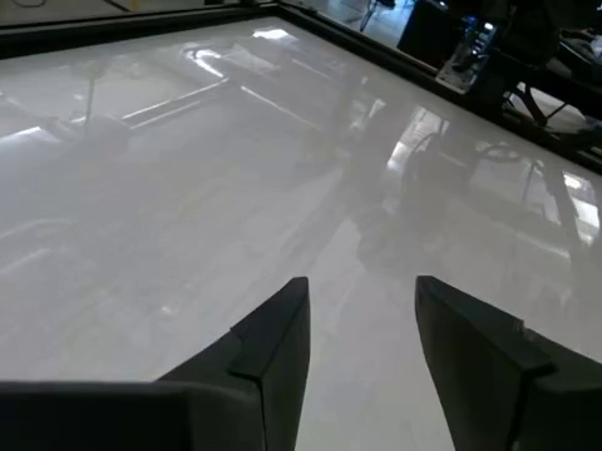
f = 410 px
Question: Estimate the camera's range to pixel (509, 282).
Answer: 12.0 in

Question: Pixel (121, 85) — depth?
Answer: 13.5 in

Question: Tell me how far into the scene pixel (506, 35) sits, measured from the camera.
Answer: 22.1 in

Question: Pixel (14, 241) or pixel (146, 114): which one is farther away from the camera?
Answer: pixel (146, 114)

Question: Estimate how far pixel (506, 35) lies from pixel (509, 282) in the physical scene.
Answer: 16.8 in

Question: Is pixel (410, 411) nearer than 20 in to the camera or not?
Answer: yep

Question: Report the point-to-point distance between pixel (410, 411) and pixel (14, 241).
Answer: 8.1 in

